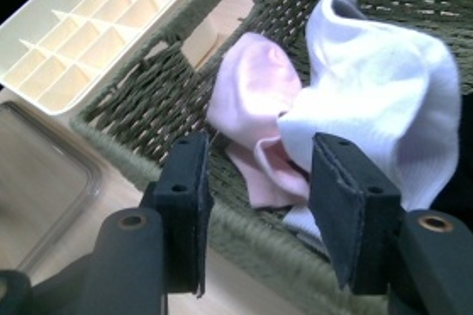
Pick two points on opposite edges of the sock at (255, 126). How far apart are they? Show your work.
True size ≈ 13.1 cm
Endpoints: (249, 32), (261, 205)
Size in the image = √((261 − 249)² + (205 − 32)²) = 173 px
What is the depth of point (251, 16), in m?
0.295
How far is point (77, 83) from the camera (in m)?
0.418
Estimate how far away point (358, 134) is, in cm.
18.1
